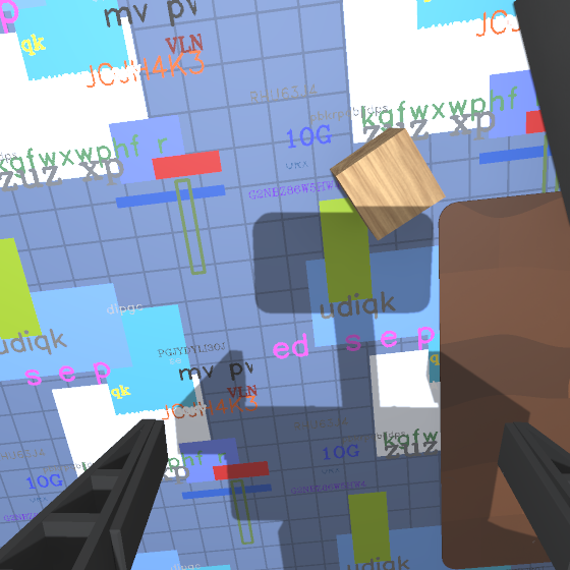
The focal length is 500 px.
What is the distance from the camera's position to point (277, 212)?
0.24 metres

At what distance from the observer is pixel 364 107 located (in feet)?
0.74

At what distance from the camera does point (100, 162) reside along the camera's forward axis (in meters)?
0.23

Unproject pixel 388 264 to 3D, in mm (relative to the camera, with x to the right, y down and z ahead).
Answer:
(52, -11, 250)

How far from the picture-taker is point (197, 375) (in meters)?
0.27

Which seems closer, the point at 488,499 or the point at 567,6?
the point at 567,6

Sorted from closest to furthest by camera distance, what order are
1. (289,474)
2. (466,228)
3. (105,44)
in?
1. (105,44)
2. (466,228)
3. (289,474)

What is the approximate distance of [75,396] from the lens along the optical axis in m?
0.27

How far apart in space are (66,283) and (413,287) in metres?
0.18

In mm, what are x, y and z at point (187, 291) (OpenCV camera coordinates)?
(-50, 3, 255)

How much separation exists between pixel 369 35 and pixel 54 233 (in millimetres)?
175

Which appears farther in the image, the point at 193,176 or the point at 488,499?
the point at 488,499

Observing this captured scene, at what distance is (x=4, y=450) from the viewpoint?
0.935ft

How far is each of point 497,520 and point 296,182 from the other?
23.4cm

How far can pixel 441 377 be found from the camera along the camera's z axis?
0.27 metres

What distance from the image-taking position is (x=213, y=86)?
0.736 ft

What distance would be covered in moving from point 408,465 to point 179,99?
0.762 feet
